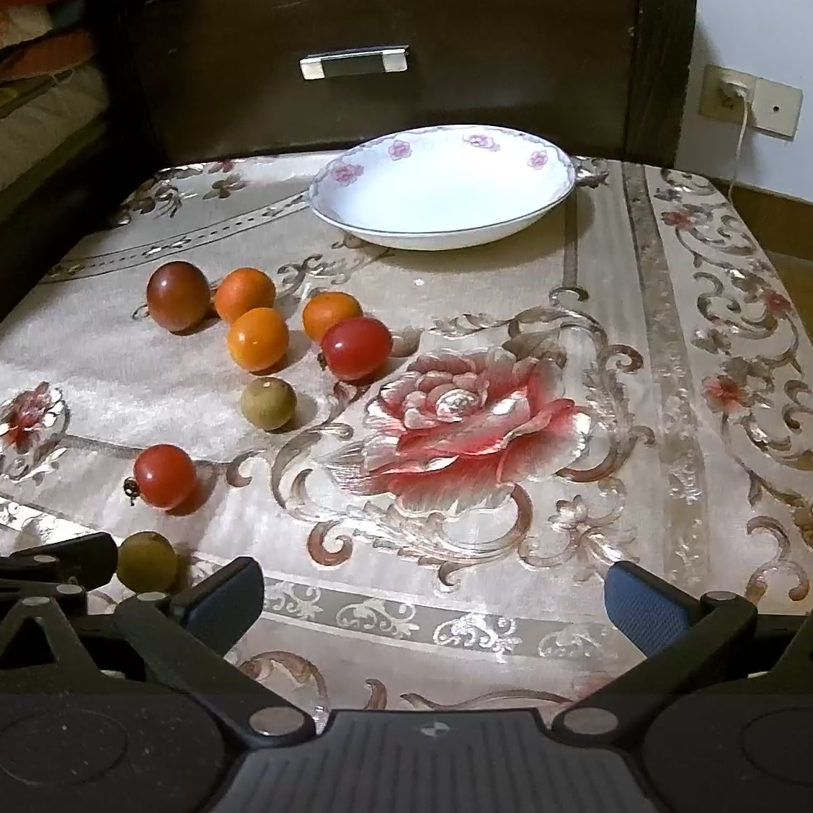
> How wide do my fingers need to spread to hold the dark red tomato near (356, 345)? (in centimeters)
It's about 3.2cm across.
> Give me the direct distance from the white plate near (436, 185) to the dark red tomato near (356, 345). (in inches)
That's roughly 7.6in.
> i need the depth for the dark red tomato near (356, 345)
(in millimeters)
About 240mm from the camera.
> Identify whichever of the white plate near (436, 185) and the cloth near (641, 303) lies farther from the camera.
It's the white plate.
